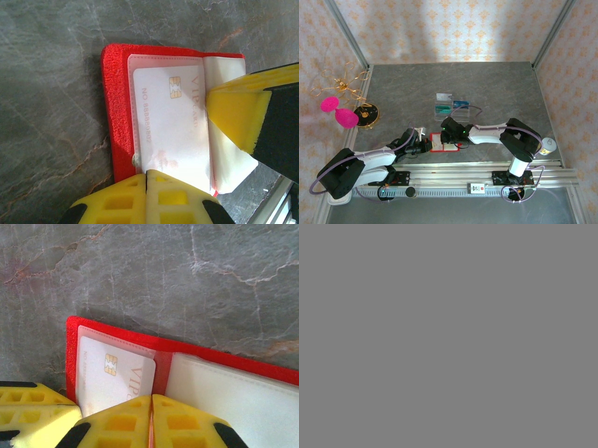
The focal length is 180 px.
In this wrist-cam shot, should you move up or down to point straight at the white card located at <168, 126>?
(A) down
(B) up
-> B
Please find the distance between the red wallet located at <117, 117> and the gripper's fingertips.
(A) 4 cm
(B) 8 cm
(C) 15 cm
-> A
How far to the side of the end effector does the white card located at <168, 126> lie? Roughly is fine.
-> 1 cm to the right
